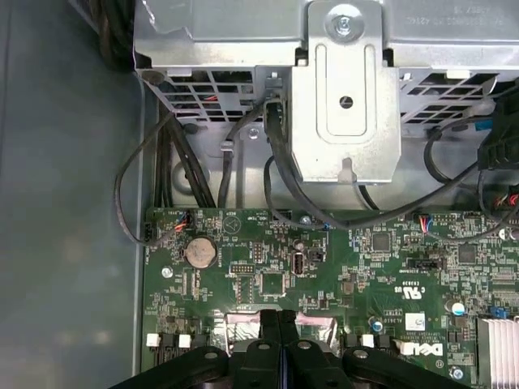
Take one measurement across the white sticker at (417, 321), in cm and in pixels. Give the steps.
Actual size ~ 1.4 cm
Endpoints: (405, 321), (425, 321)
Size in the image = 425 - 405 = 20 px
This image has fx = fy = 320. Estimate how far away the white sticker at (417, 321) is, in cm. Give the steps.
Distance from the camera = focal length * actual size / size in the image = 320 * 1.4 / 20 = 22.4 cm
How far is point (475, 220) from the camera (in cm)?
21.8
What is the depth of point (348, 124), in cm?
14.2
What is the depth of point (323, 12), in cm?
14.6
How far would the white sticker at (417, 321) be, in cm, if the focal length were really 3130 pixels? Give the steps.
Distance from the camera = focal length * actual size / size in the image = 3130 * 1.4 / 20 = 219.1 cm
